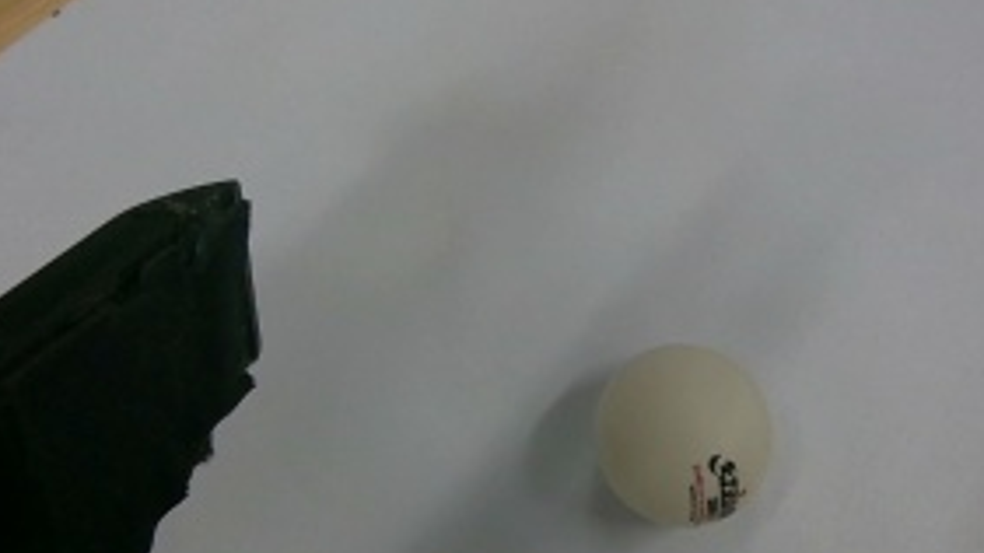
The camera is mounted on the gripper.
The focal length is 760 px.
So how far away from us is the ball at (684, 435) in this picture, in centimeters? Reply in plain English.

Depth: 15.7 cm.

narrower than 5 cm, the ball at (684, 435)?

Yes

